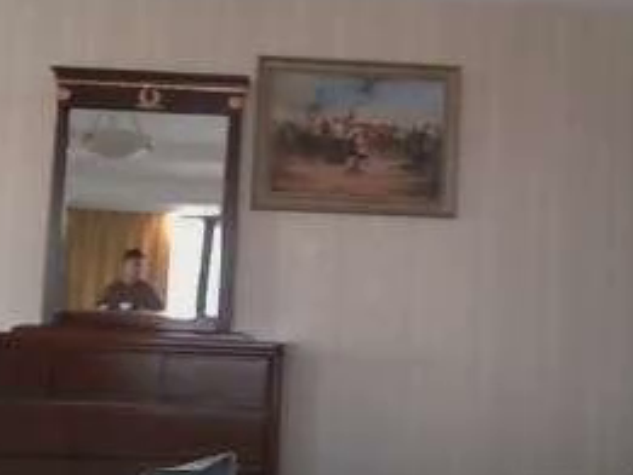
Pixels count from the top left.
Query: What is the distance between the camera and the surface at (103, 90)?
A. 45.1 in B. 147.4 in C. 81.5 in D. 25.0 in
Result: B
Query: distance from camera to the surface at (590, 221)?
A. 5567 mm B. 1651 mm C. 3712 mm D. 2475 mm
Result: C
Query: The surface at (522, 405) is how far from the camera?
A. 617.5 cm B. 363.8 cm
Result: B
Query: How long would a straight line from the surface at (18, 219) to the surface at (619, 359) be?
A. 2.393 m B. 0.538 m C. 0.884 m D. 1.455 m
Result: A
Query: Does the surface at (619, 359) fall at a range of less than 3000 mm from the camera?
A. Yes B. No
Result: B
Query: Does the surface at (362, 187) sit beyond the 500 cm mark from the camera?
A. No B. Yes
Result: A
